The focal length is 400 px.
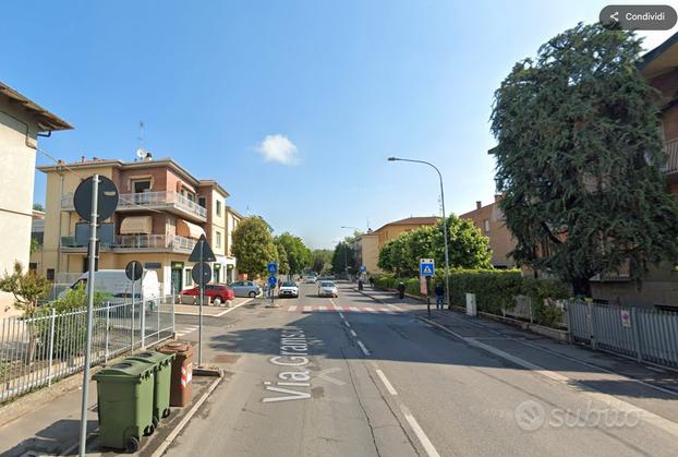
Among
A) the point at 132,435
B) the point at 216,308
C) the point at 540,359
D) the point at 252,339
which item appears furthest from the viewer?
the point at 216,308

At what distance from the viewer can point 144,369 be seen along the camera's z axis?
491 cm

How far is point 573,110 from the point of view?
13.9 metres

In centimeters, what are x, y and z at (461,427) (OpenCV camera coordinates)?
(168, 272, 546)

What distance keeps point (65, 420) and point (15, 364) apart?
1339mm

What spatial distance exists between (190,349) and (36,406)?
2.33 m

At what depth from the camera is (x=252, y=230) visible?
4184cm

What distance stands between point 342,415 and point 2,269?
40.1ft

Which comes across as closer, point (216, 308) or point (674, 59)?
point (674, 59)

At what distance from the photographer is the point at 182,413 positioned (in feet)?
19.5

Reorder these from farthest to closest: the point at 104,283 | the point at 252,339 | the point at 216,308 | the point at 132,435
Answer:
the point at 216,308 → the point at 104,283 → the point at 252,339 → the point at 132,435

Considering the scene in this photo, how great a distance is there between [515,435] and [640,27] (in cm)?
1403

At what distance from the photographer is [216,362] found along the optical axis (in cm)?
999

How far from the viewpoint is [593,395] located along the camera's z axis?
7.19 m

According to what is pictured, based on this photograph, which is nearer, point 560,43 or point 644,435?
point 644,435

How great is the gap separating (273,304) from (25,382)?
21.6 meters

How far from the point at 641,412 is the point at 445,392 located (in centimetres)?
297

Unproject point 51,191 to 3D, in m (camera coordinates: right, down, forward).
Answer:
(-22.44, -2.90, 31.11)

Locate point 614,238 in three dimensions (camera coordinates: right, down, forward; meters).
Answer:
(9.22, 0.33, 13.34)

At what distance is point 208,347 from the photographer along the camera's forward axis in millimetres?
12188

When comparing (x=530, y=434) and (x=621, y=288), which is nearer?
(x=530, y=434)

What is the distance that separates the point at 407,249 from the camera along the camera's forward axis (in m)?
43.8

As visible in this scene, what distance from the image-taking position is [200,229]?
117ft
